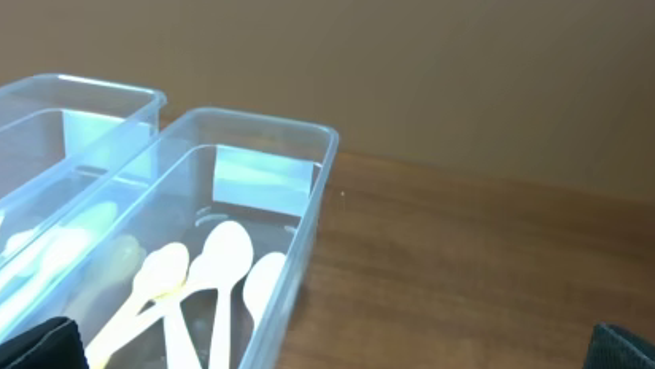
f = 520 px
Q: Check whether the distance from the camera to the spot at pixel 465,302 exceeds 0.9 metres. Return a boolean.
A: False
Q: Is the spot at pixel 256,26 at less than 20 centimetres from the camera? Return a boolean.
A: False
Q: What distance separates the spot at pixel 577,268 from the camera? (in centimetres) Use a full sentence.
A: Along the camera's viewing axis, the spot at pixel 577,268 is 47.0 centimetres out.
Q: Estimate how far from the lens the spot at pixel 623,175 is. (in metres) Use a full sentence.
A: In this image, the depth of the spot at pixel 623,175 is roughly 0.590 metres.
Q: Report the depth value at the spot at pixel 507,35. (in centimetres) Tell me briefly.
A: The depth of the spot at pixel 507,35 is 54.0 centimetres.
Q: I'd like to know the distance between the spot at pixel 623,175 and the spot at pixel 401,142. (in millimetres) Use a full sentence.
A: The vector from the spot at pixel 623,175 to the spot at pixel 401,142 has a length of 259 millimetres.
